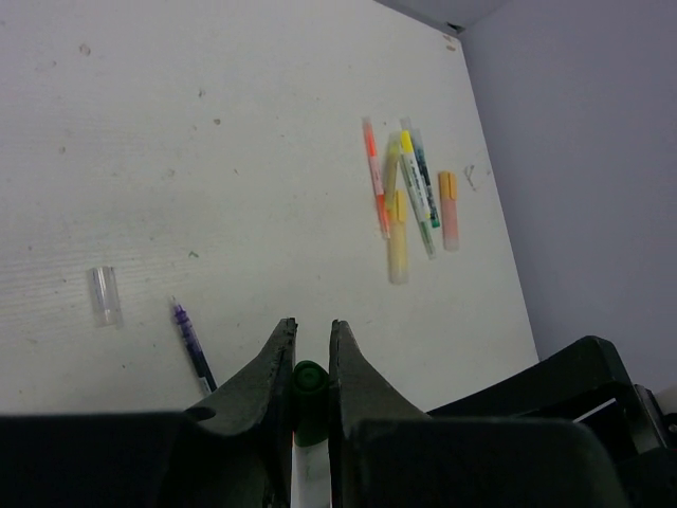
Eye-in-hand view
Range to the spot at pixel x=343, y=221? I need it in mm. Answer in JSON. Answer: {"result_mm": 456}
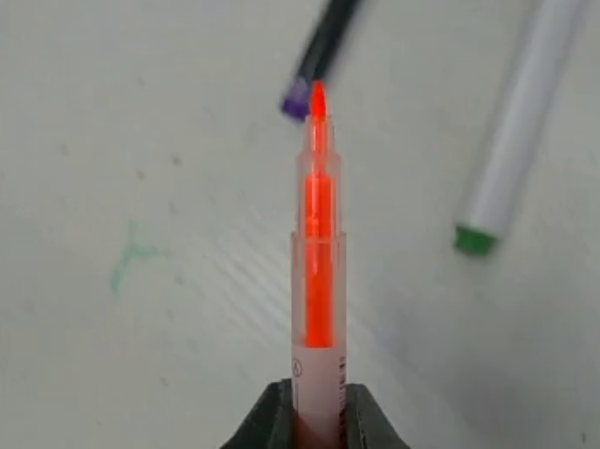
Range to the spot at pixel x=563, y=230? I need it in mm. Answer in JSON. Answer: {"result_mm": 183}
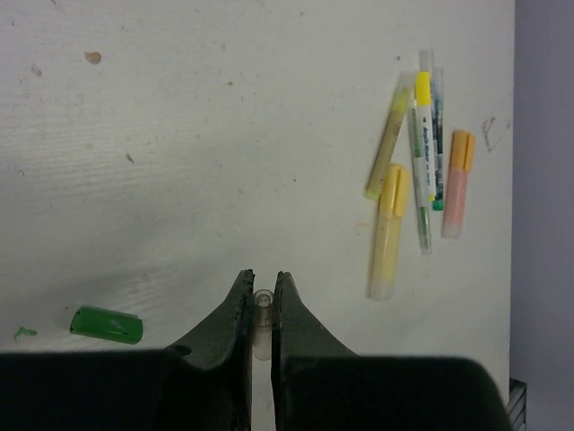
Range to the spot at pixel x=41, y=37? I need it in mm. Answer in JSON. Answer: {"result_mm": 146}
